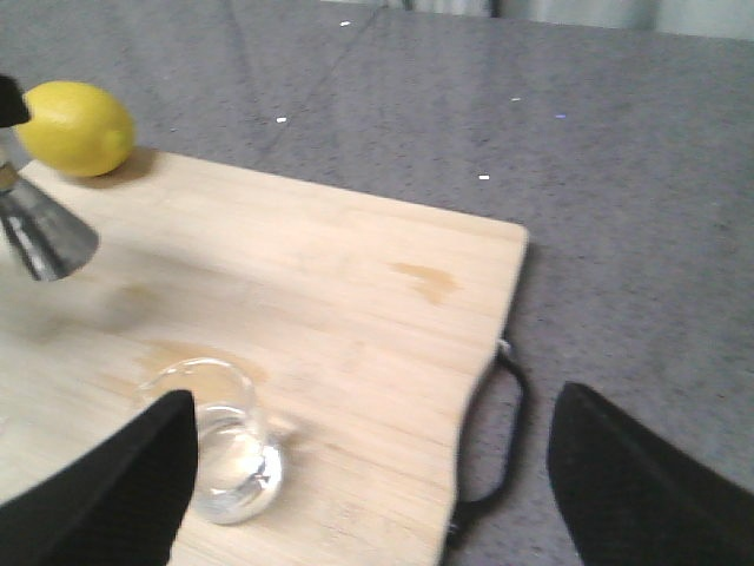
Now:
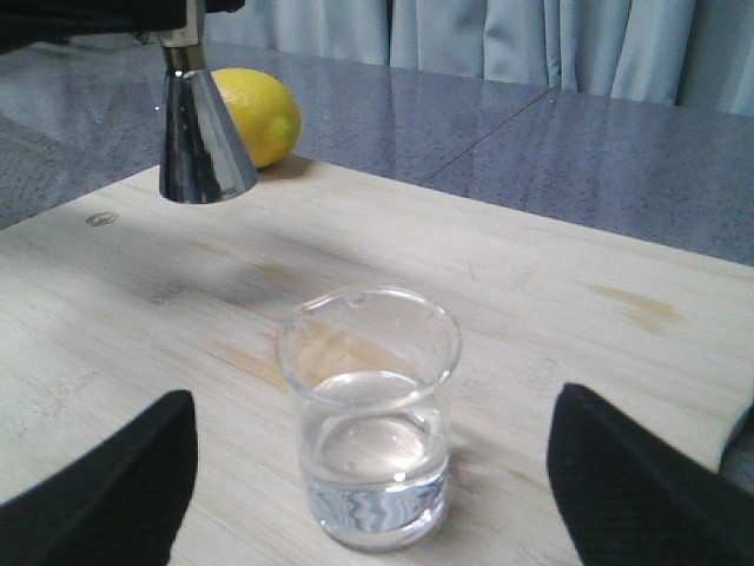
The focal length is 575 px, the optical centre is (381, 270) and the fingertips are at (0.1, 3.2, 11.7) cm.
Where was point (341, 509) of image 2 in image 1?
[210, 503]
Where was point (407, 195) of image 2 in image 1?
[245, 183]
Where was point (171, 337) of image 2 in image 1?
[63, 375]
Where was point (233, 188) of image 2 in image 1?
[81, 258]
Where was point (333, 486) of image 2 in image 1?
[202, 490]
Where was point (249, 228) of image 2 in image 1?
[108, 246]
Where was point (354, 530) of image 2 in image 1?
[221, 513]
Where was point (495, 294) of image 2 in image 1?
[320, 285]
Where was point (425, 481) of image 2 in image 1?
[264, 470]
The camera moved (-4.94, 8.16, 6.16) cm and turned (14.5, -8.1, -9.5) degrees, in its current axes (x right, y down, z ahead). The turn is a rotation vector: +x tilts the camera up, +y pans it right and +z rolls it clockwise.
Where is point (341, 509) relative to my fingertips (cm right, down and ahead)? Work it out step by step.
Match in image 1: (210, 503)
Lens distortion: small
Without the rotation = (210, 503) rotated by (-14.5, 8.1, 9.5) degrees = (226, 652)
Parallax in y = 652 - 509 = 143 px
Pixels from centre = 652 - 270 = 382 px
Depth = (focal length · move down - pixels from centre · move ahead) / parallax = (575 · 8.16 - 382 · 6.16) / 143 = (4692 - 2353.12) / 143 = 2338.88 / 143 = 16.4 cm
Right of the camera = (x - centre x) · depth / focal length = (341 - 381) · 16.4 / 575 = -1.1 cm
Down from the camera = (y - centre y) · depth / focal length = (509 - 270) · 16.4 / 575 = 6.8 cm
From the fingertips = (right, down, depth) - fingertips = (-1.1, 6.8, 16.4) - (0.1, 3.2, 11.7) = (-1.2, 3.6, 4.7) cm
Between the fingers? no
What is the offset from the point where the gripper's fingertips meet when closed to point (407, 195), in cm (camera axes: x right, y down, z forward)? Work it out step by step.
Match in image 1: (245, 183)
Lens distortion: small
Without the rotation = (245, 183) rotated by (-14.5, 8.1, 9.5) degrees = (333, 315)
Parallax in y = 315 - 195 = 120 px
Pixels from centre = 315 - 270 = 45 px
Depth = (focal length · move down - pixels from centre · move ahead) / parallax = (575 · 8.16 - 45 · 6.16) / 120 = (4692 - 277.2) / 120 = 4414.8 / 120 = 36.8 cm
Right of the camera = (x - centre x) · depth / focal length = (407 - 381) · 36.8 / 575 = 1.7 cm
Down from the camera = (y - centre y) · depth / focal length = (195 - 270) · 36.8 / 575 = -4.8 cm
From the fingertips = (right, down, depth) - fingertips = (1.7, -4.8, 36.8) - (0.1, 3.2, 11.7) = (1.6, -8.0, 25.1) cm
Between the fingers? no
